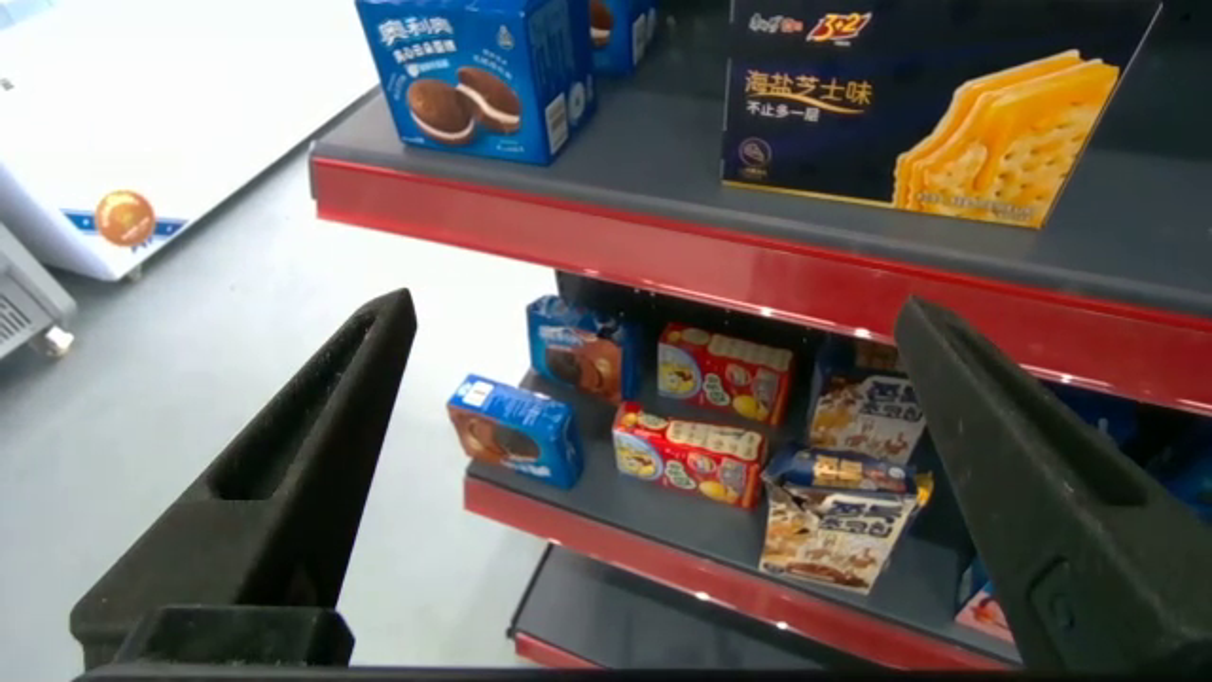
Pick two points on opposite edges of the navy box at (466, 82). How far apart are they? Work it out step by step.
Physical span ≈ 12.3 cm
Edges: (381, 82), (591, 82)
Span in the image = 591 - 381 = 210 px
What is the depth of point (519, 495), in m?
0.65
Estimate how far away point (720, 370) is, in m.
0.66
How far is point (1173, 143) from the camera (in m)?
0.34
